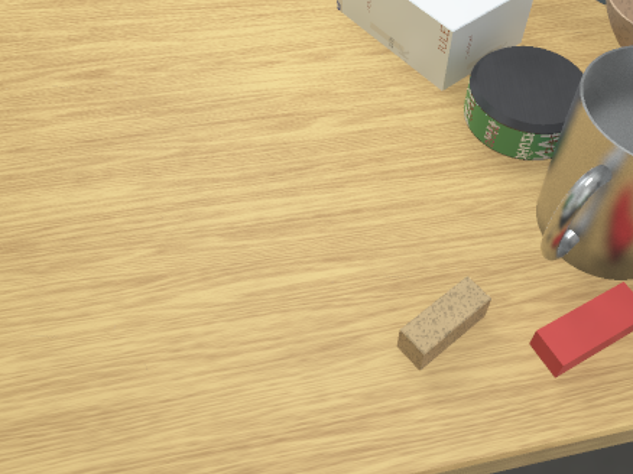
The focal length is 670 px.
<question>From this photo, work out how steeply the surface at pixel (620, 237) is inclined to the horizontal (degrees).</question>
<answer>88 deg</answer>
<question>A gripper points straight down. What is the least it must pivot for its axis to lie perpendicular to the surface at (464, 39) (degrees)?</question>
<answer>90 deg</answer>
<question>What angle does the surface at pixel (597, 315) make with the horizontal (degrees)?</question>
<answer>0 deg</answer>
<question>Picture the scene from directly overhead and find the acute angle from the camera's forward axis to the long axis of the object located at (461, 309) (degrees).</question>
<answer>53 deg</answer>
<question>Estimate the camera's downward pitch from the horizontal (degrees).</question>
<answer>56 deg</answer>
